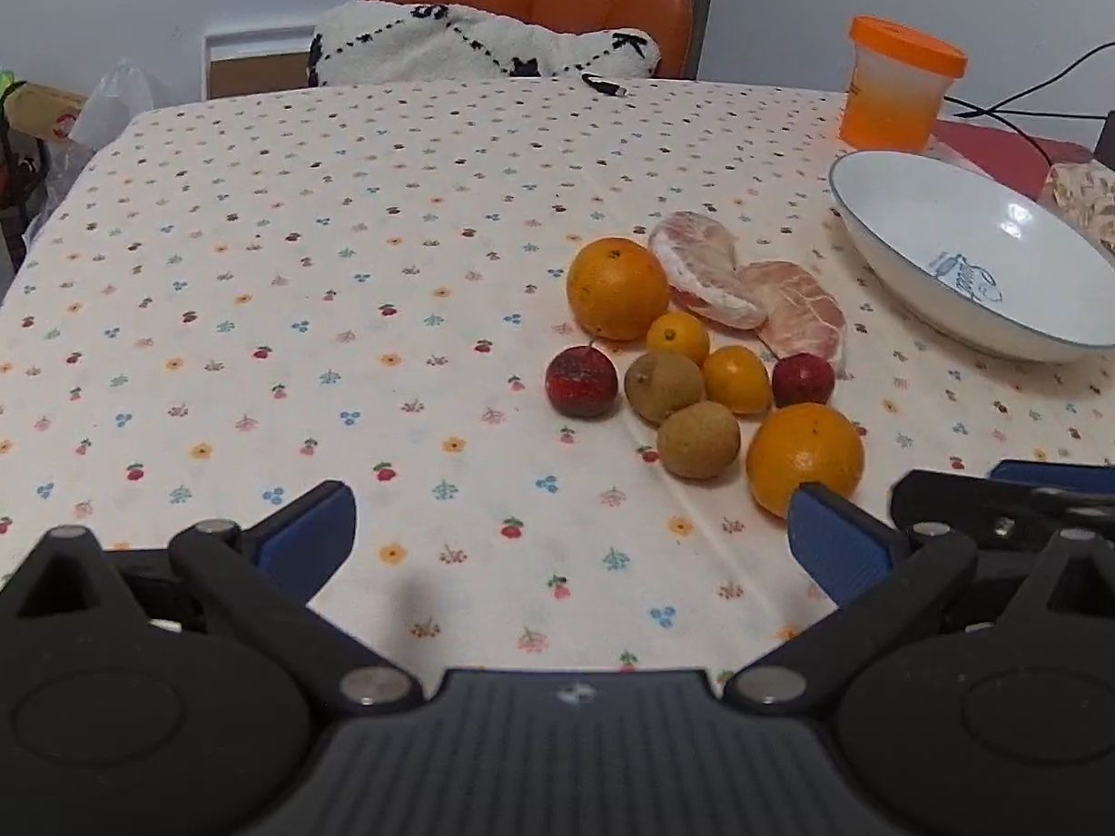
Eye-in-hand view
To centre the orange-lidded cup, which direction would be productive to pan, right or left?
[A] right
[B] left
[A]
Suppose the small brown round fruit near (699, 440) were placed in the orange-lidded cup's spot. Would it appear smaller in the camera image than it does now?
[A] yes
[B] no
[A]
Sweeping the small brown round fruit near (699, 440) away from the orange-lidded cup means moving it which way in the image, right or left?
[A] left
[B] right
[A]
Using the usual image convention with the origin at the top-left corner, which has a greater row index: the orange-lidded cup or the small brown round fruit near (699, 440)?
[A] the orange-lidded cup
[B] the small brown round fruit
[B]
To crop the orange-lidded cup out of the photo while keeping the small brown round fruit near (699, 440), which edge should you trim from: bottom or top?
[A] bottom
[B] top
[B]
